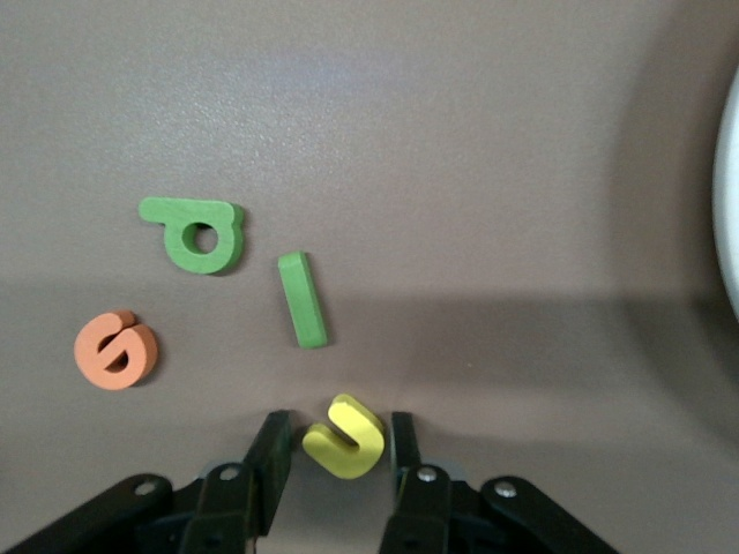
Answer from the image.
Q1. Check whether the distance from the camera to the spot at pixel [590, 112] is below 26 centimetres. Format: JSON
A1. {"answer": true}

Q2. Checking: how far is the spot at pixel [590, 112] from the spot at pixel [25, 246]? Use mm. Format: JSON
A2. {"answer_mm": 197}

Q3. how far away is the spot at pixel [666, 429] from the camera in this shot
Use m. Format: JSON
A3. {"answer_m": 0.148}

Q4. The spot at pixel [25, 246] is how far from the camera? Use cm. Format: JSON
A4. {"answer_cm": 15.8}

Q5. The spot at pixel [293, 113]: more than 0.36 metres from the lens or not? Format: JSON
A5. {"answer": false}

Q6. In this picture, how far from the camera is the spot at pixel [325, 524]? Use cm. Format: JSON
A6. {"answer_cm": 16.1}

